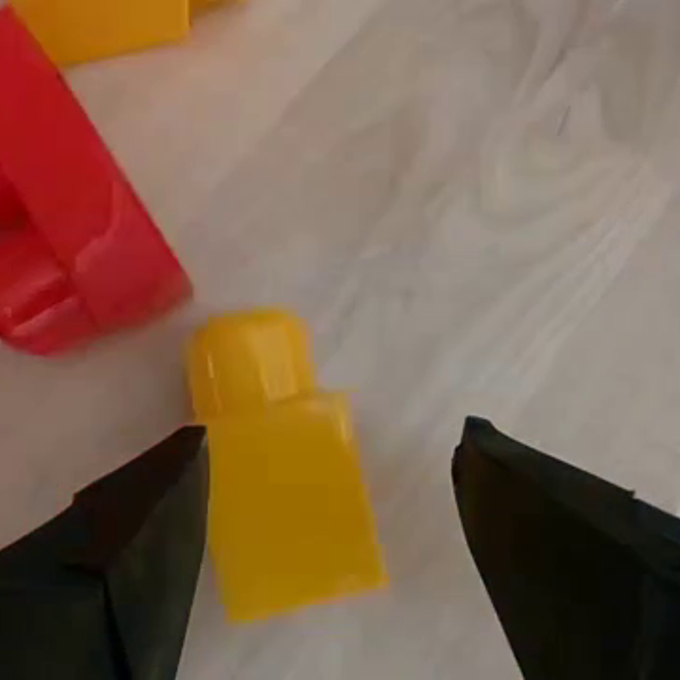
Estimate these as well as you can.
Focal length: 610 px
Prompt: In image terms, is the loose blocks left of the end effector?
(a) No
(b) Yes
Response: b

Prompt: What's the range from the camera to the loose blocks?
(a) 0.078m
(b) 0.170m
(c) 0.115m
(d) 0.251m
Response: c

